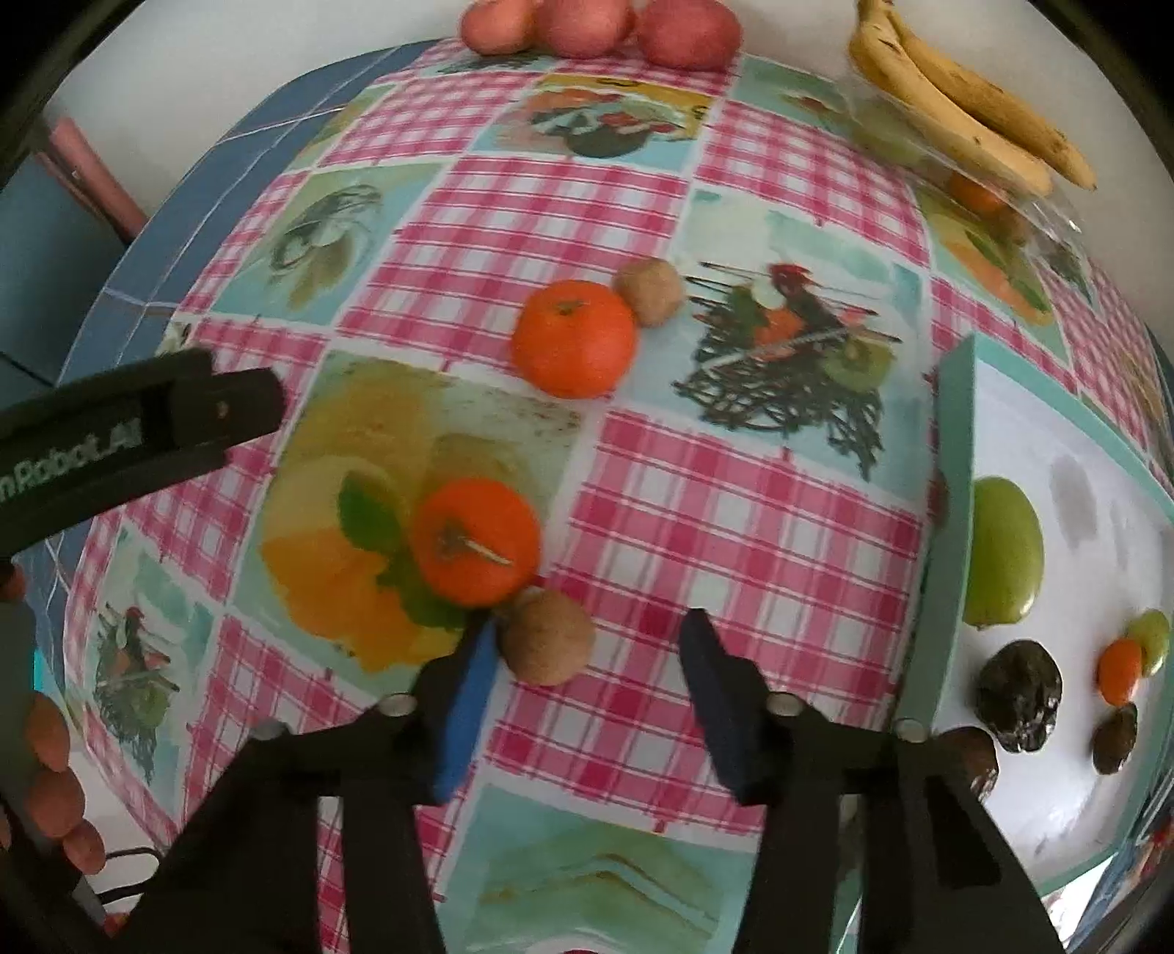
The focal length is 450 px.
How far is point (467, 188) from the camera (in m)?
0.177
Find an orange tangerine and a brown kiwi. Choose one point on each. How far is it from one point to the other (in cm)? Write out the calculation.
Orange tangerine: at (475, 541), depth ≈ 11.0 cm
Brown kiwi: at (547, 637), depth ≈ 11.2 cm
Difference across the image ≈ 3.0 cm
Depth difference = 11.2 - 11.0 = 0.2 cm
Distance = √(difference across the image² + depth difference²) = √(3.0² + 0.2²) = 3.0 cm
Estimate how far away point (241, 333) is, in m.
0.170
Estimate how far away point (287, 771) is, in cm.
5.7
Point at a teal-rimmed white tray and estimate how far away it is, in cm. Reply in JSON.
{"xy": [951, 470], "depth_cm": 12.0}
